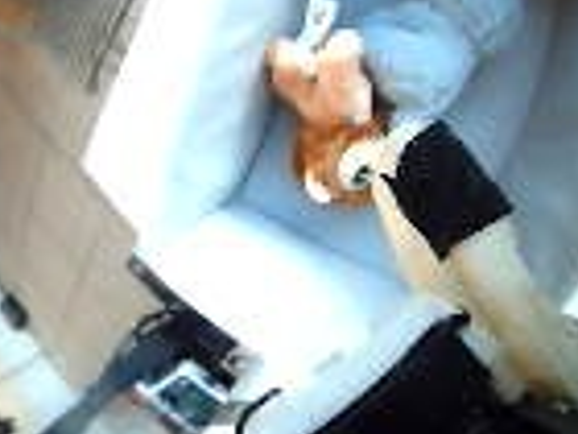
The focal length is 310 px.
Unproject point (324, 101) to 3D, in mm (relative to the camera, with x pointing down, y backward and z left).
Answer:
(-79, -213, -27)

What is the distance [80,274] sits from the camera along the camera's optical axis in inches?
70.22

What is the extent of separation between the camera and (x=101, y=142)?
1.211ft

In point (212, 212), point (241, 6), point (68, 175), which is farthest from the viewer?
point (68, 175)

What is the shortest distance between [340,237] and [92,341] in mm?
2424

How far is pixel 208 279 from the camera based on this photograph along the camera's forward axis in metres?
0.22

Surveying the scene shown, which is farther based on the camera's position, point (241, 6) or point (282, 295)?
point (282, 295)

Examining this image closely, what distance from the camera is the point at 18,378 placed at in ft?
7.02

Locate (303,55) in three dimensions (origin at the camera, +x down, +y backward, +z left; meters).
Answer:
(-0.108, -0.200, -0.014)

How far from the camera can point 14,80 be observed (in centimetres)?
141.0

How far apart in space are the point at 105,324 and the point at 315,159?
2207 mm

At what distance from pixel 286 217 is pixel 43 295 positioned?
2677 millimetres

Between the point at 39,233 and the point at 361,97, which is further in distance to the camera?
the point at 39,233

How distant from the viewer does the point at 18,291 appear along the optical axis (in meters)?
2.21

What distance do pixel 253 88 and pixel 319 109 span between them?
2.05 inches

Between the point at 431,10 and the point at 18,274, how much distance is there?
10.332 ft

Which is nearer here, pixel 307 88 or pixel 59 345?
pixel 307 88

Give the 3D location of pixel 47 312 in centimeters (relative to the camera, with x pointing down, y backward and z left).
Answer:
(91.6, -211.8, 190.9)

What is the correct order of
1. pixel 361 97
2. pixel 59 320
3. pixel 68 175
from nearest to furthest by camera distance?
pixel 361 97
pixel 68 175
pixel 59 320

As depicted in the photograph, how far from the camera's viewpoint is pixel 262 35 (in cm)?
19.0

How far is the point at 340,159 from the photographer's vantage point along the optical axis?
0.23 meters

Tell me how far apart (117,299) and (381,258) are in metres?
1.87

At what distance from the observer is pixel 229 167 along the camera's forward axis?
0.27m
